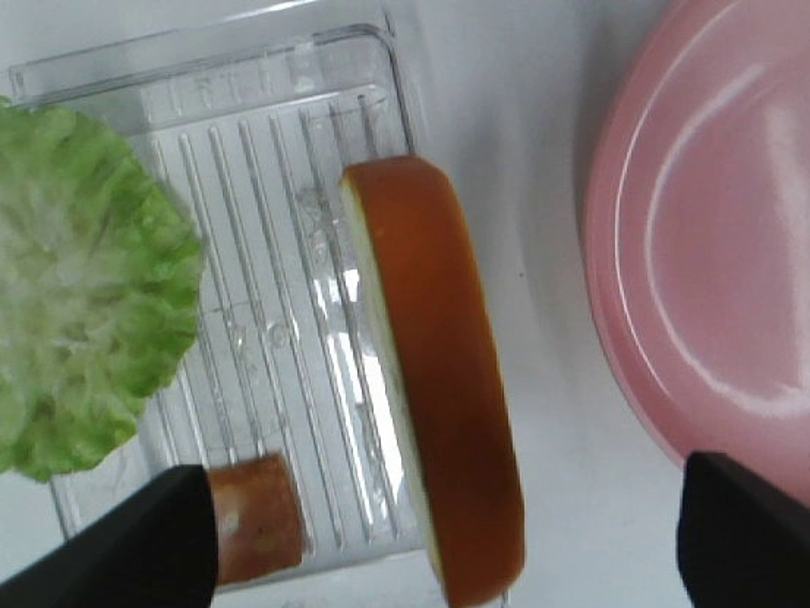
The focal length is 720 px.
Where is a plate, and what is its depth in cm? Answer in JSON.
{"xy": [749, 213], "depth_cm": 25.9}
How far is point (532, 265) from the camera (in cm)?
26.8
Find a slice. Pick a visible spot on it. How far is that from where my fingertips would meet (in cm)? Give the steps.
Where the fingertips would meet: at (442, 509), depth ≈ 12.1 cm
Slice: at (421, 286), depth ≈ 13.5 cm
Ahead = object depth - fingertip depth = 13.5 - 12.1 = 1.4 cm
Right of the fingertips ≈ -0.4 cm
Down from the fingertips ≈ -3.8 cm
Total distance = sqrt(ahead^2 + right^2 + down^2) = sqrt(1.4^2 + (-0.4)^2 + (-3.8)^2) = 4.1 cm
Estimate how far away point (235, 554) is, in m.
0.275
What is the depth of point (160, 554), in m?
0.099
